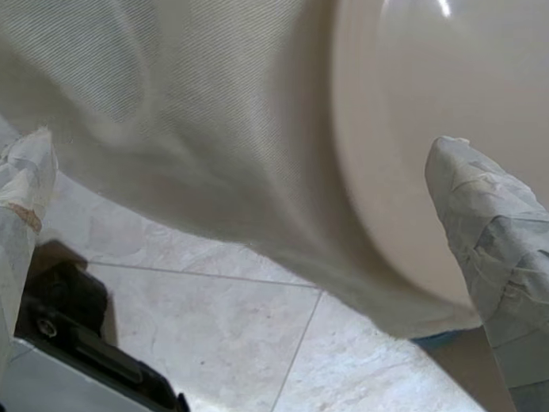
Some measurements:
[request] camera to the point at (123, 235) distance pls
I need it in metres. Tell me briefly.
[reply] The distance from the camera to the point at (123, 235) is 0.695 metres.
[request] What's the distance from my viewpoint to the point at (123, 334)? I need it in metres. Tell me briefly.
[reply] From where the picture was taken, the point at (123, 334) is about 0.779 metres away.
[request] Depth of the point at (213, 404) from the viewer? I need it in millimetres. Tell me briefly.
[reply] In this image, the depth of the point at (213, 404) is roughly 916 millimetres.
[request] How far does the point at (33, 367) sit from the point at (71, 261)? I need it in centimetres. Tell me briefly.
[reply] Between the point at (71, 261) and the point at (33, 367), the distance is 26.5 centimetres.
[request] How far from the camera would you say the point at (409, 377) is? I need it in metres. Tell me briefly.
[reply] In camera coordinates, the point at (409, 377) has a depth of 1.061 metres.
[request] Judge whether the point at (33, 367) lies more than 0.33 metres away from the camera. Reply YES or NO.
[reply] YES
